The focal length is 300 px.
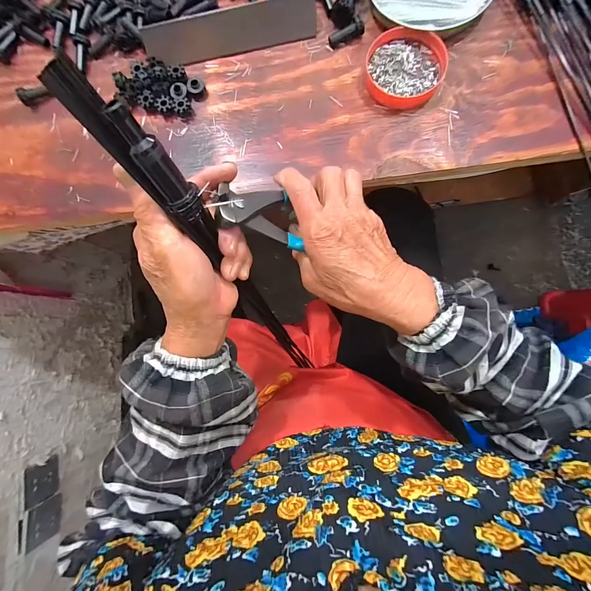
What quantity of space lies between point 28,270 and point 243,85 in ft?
2.46

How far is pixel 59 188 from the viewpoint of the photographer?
0.34 m

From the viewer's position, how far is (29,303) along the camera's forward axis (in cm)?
72.7

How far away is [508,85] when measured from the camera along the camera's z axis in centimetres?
31.4

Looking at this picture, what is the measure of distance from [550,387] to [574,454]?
0.04m

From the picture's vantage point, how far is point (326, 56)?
0.33 m

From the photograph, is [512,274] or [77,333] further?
[512,274]

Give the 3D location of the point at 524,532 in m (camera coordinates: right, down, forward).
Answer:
(0.130, 0.135, 0.171)

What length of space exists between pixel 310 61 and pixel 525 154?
0.807 ft

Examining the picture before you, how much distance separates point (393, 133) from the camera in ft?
1.03

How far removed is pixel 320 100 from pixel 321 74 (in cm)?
3.0

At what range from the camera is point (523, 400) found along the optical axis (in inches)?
8.93

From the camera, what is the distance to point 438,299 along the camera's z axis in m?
0.24

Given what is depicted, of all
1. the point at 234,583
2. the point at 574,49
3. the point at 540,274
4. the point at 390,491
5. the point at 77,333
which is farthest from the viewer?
the point at 540,274

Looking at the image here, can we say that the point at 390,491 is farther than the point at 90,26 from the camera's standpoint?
No

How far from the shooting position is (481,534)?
0.564ft

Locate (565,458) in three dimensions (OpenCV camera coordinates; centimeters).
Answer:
(19.2, 11.6, 21.4)

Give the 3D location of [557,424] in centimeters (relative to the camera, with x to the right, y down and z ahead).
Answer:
(19.7, 9.7, 22.6)

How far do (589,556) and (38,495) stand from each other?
3.199 feet

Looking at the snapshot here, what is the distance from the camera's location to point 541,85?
311 millimetres

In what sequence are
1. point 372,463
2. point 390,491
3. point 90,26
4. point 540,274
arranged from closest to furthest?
1. point 390,491
2. point 372,463
3. point 90,26
4. point 540,274

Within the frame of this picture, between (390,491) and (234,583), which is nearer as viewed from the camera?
(234,583)

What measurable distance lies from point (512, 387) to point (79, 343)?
3.347 feet
